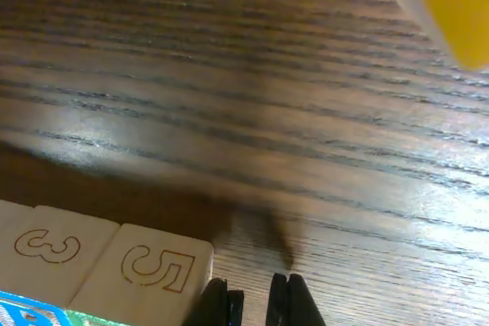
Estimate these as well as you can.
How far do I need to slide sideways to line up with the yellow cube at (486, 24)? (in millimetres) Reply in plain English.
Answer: The left/right displacement of the yellow cube at (486, 24) relative to the tool tip is 41 mm to the right.
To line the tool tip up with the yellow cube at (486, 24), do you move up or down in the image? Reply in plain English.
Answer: Per the wrist feed, pointing the jaws at the yellow cube at (486, 24) needs a move up.
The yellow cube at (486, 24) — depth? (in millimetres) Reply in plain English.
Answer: In this image, the depth of the yellow cube at (486, 24) is roughly 52 mm.
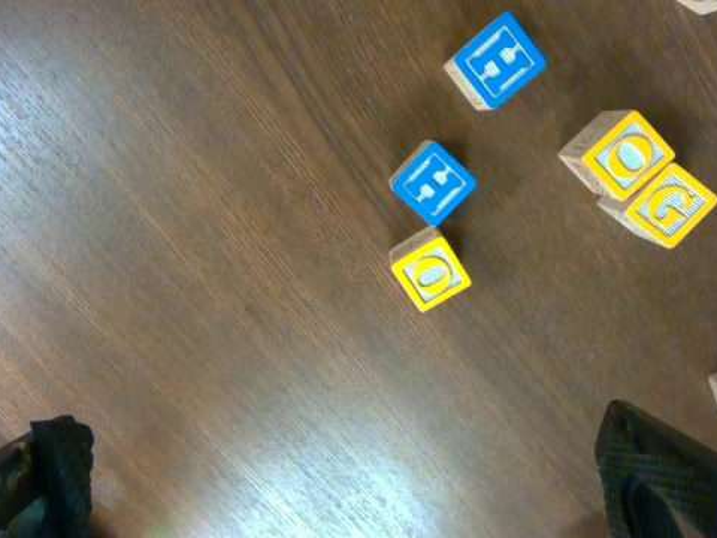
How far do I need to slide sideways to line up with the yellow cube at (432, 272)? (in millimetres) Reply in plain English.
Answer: The left/right displacement of the yellow cube at (432, 272) relative to the tool tip is 52 mm to the right.
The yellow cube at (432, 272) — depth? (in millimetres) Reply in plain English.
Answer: In this image, the depth of the yellow cube at (432, 272) is roughly 246 mm.
